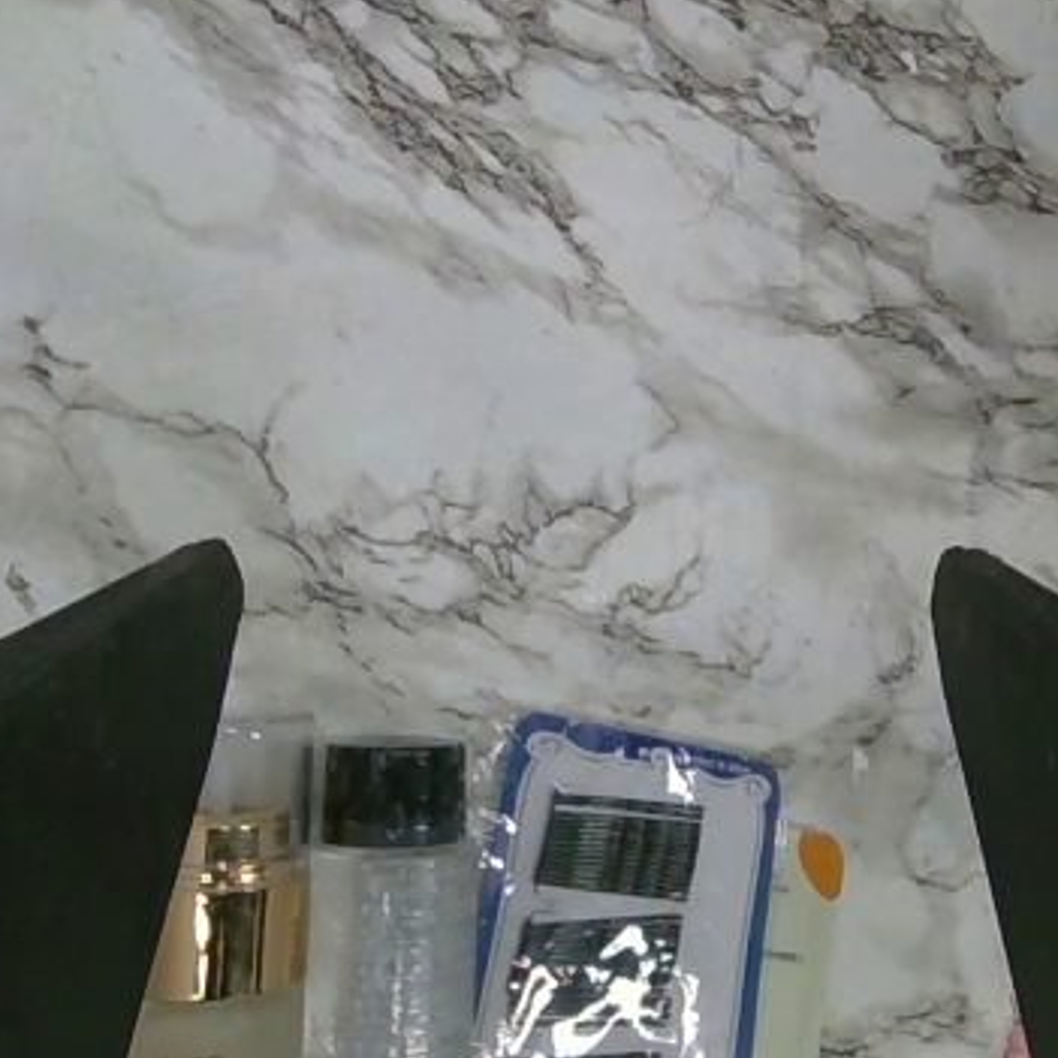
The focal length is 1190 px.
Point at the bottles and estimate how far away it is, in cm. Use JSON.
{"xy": [387, 954], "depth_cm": 23.5}
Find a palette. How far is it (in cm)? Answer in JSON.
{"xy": [610, 954], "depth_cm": 28.0}
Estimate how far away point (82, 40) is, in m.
0.26
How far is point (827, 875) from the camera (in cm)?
31.8
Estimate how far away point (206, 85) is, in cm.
27.2
